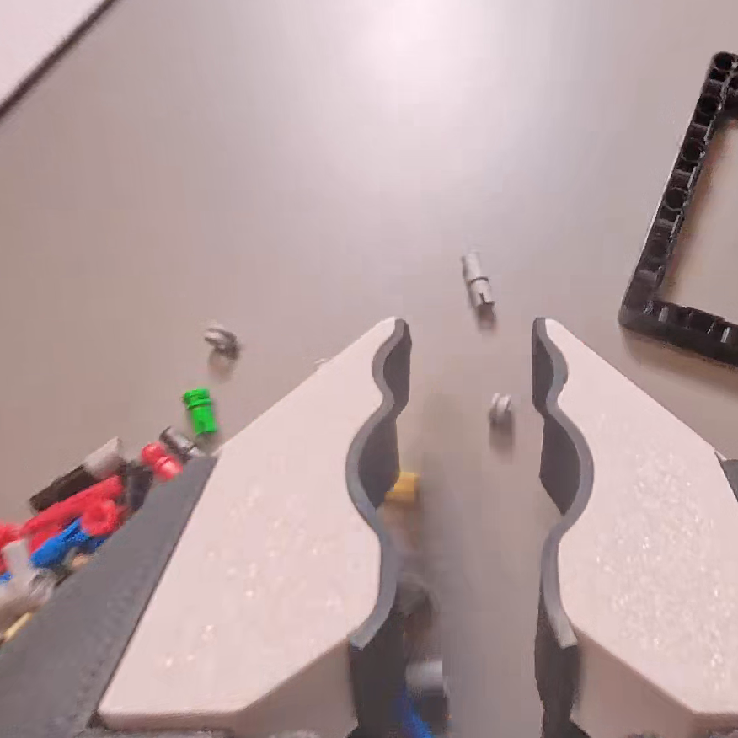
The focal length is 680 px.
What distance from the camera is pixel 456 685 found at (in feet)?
0.483

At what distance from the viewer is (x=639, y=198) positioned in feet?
0.591

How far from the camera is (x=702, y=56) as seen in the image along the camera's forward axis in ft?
0.631

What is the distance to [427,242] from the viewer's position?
18.7cm

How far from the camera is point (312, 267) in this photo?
191mm

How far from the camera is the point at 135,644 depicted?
0.240ft

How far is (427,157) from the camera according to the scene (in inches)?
7.74

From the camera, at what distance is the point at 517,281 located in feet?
0.585
